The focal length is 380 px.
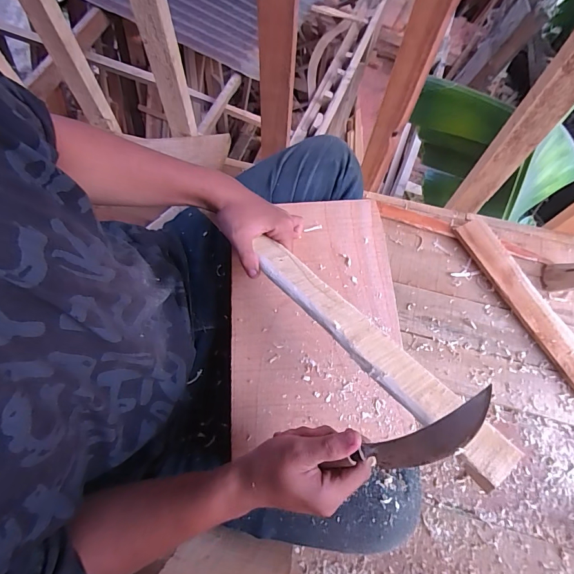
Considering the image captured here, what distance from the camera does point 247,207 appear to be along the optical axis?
43.4cm

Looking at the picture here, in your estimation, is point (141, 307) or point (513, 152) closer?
point (141, 307)

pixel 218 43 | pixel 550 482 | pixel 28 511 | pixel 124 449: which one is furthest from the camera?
pixel 218 43

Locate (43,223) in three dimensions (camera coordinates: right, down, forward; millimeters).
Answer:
(-165, -43, 256)

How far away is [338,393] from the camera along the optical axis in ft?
1.423

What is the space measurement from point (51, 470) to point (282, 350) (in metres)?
0.249

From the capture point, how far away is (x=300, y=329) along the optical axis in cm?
46.0

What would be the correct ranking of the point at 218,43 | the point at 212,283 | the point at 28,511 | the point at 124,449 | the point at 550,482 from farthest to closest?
the point at 218,43
the point at 550,482
the point at 212,283
the point at 124,449
the point at 28,511

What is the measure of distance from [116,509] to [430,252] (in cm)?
66.0

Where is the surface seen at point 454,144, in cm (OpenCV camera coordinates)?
(46.3, -39.5, 104.5)

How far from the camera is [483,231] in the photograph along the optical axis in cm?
75.1

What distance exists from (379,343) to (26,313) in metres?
0.269

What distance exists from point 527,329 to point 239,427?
0.560 meters

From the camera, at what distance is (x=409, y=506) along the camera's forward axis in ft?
1.322

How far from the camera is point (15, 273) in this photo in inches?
9.01

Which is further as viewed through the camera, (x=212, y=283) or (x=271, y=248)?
(x=212, y=283)

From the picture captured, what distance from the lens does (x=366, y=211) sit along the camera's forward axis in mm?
514

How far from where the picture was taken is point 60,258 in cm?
26.6

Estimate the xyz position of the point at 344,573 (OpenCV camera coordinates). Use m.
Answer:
(0.084, 0.424, 0.558)

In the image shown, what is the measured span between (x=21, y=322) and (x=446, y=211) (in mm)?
759

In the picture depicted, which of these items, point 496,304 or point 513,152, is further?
point 496,304

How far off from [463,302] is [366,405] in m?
0.392

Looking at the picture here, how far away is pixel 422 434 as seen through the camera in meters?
0.286
